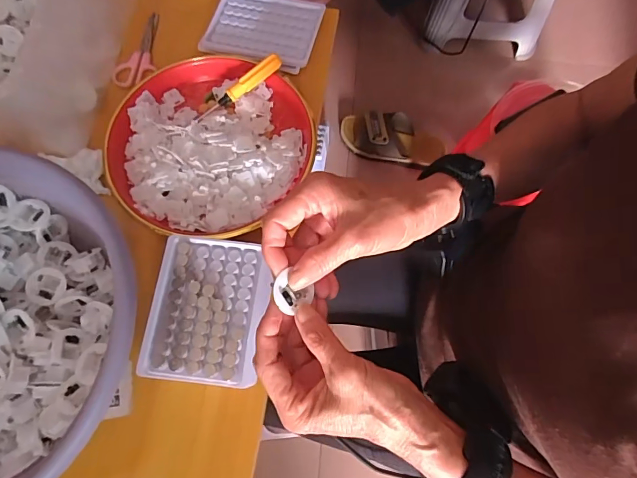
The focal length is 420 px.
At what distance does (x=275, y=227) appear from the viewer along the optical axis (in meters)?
0.285

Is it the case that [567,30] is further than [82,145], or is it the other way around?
[567,30]

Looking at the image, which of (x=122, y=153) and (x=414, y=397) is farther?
(x=122, y=153)

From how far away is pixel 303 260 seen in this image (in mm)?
282

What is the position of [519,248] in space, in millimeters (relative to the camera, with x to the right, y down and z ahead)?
(137, 6, 286)

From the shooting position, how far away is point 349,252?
0.274 metres

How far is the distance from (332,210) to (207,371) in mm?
190

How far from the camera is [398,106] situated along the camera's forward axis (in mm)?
1188

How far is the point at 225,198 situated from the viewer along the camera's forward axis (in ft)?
1.419

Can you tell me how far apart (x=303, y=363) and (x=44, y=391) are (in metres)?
0.214

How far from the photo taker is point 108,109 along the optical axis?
48.7 centimetres

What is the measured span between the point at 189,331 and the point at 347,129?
2.441 feet

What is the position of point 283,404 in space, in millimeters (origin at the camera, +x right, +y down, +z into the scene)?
(-22, 106, 269)

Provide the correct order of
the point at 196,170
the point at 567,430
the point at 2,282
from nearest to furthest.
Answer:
the point at 567,430
the point at 2,282
the point at 196,170

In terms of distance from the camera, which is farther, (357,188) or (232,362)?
(232,362)

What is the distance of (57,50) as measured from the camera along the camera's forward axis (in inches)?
18.62

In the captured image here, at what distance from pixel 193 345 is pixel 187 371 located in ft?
0.073

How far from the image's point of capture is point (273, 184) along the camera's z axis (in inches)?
17.35

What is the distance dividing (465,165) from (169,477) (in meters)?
0.366

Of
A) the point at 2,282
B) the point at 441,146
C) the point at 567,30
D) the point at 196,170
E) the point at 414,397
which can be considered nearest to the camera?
the point at 414,397

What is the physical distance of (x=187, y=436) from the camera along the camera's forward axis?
1.270 ft

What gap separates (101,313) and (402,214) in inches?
10.63

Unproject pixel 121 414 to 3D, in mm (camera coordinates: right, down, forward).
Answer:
(-181, 162, 385)
